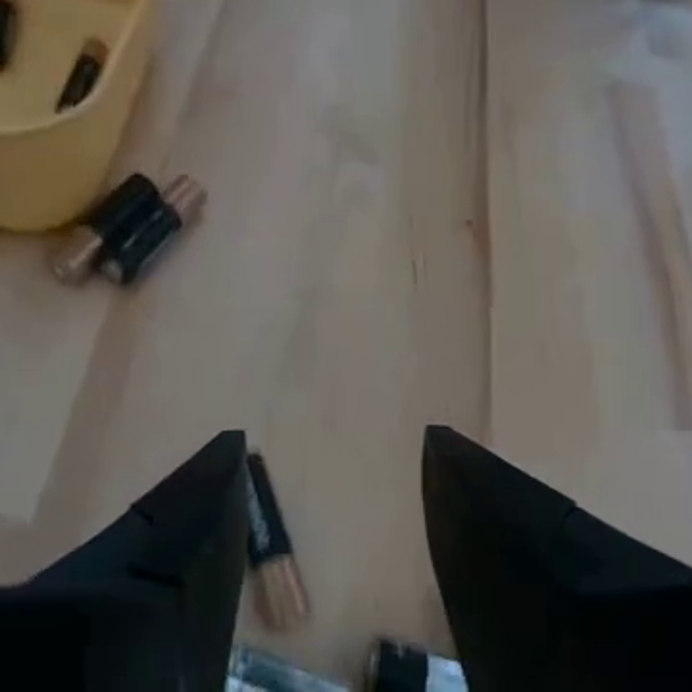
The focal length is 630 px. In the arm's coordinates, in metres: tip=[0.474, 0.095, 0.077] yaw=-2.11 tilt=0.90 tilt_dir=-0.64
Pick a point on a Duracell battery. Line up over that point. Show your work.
Duracell battery: at (271, 564)
Spot straight below the gripper: (268, 555)
Error right in the image ≈ 0.001 m
Error up in the image ≈ -0.003 m
Image right, in the arm's axes = (cos(yaw), sin(yaw)) = (cos(-2.11), sin(-2.11)) = (-0.513, -0.858)
Image up, in the arm's axes = (-sin(yaw), cos(yaw)) = (0.858, -0.513)
Move = error right × image right + error up × image up = 0.001 × (-0.513, -0.858) + (-0.003) × (0.858, -0.513) = (-0.003, 0.001) m
Goal = tip + move = (0.474, 0.095) + (-0.003, 0.001) = (0.471, 0.096) m
Length of the move = √((-0.003)² + 0.001²) = 0.003 m
Lined up already (within 0.02 m)? 0.003 < 0.02, so yes
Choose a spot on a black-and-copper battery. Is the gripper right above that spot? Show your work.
Black-and-copper battery: at (127, 260)
Spot straight below the gripper: (268, 555)
Error right in the image ≈ -0.049 m
Error up in the image ≈ 0.095 m
Image right, in the arm's axes = (cos(yaw), sin(yaw)) = (cos(-2.11), sin(-2.11)) = (-0.513, -0.858)
Image up, in the arm's axes = (-sin(yaw), cos(yaw)) = (0.858, -0.513)
Move = error right × image right + error up × image up = -0.049 × (-0.513, -0.858) + 0.095 × (0.858, -0.513) = (0.107, -0.007) m
Goal = tip + move = (0.474, 0.095) + (0.107, -0.007) = (0.581, 0.088) m
Length of the move = √(0.107² + (-0.007)²) = 0.107 m
Lined up (within 0.02 m)? 0.107 ≥ 0.02, so no
